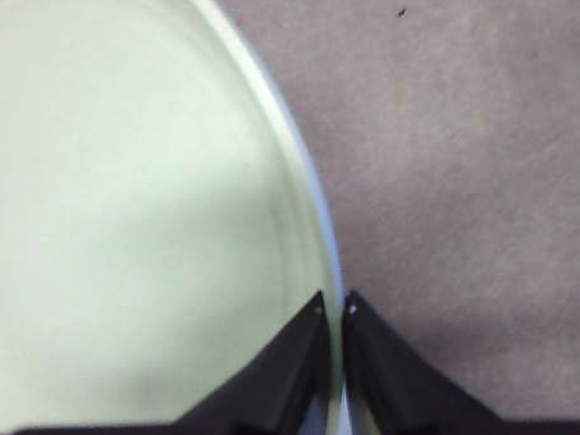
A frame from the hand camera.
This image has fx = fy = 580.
the spot at (126, 86) vs the spot at (386, 106) farther	spot at (386, 106)
estimated depth of the spot at (64, 63) (inches)	6
the spot at (67, 334) distance from lens (inches)	7
more distant of the spot at (305, 236) / the spot at (261, 375)	spot at (305, 236)
the spot at (511, 343) depth value (inches)	12
